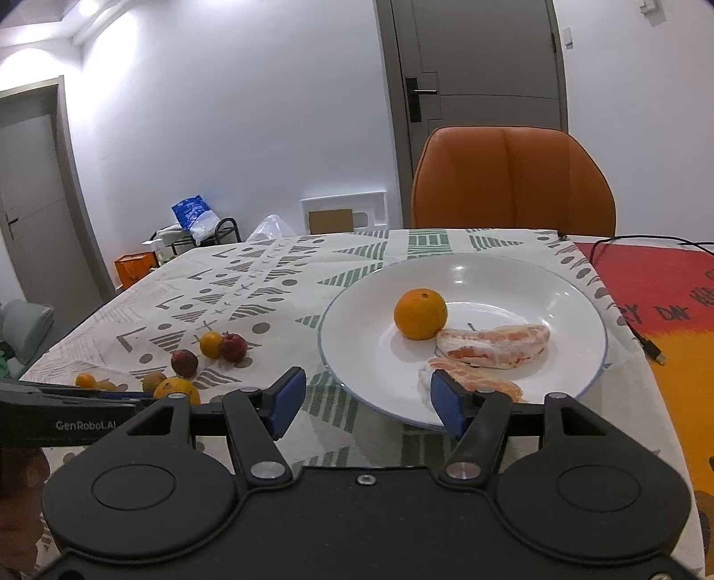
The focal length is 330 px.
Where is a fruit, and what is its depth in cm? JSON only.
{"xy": [420, 311], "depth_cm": 25.3}
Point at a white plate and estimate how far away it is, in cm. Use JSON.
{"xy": [370, 359], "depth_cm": 24.4}
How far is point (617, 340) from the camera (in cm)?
20.6
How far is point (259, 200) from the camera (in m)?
1.84
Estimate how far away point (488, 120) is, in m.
1.39
